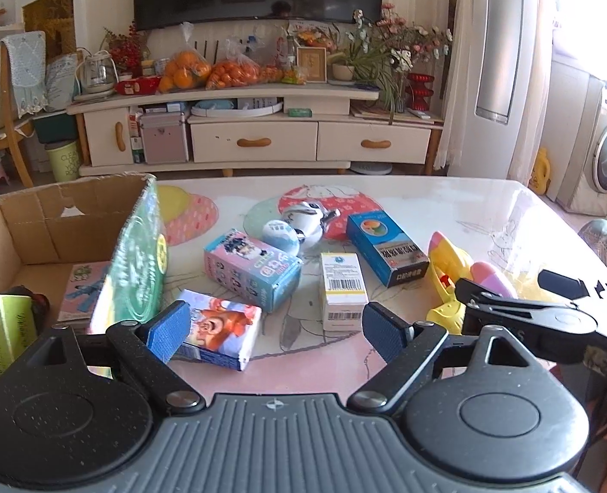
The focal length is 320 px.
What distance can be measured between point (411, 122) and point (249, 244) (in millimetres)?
1239

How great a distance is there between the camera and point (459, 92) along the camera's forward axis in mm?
1186

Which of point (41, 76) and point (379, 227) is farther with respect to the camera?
point (41, 76)

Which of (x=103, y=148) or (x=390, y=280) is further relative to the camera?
(x=103, y=148)

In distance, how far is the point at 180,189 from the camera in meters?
0.452

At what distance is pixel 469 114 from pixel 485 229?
1.105 metres

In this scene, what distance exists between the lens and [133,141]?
117.3cm

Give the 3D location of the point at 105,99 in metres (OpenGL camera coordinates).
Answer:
(-0.815, 0.611, -1.054)

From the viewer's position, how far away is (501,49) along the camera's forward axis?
0.990m

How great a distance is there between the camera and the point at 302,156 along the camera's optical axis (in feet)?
4.361

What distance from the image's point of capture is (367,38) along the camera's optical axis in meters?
1.227

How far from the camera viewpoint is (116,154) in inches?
46.75

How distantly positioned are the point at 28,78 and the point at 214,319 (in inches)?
59.47

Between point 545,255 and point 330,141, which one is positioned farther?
point 330,141

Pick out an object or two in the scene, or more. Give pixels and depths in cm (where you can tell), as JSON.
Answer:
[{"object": "dark blue box", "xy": [386, 246], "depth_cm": 33.2}, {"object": "tall green carton", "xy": [137, 266]}, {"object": "barcode", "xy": [341, 284], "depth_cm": 27.8}, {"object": "table", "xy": [446, 201], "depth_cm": 46.4}, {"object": "cardboard box", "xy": [16, 231], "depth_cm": 26.3}]

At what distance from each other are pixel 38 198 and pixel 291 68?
3.900ft

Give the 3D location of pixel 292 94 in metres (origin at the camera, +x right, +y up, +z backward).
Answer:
(-0.037, 0.599, -1.169)

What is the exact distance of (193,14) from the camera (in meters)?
1.075
